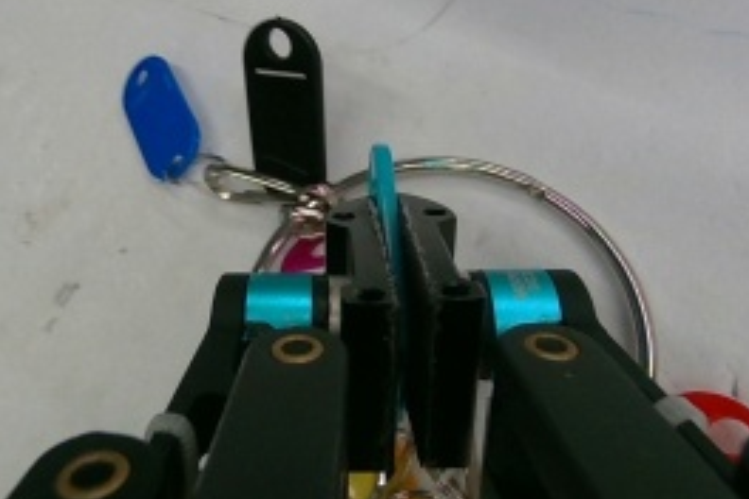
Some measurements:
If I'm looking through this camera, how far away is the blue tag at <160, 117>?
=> 18 centimeters
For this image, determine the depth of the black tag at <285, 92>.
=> 14 centimeters
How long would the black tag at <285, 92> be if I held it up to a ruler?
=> 4 centimeters
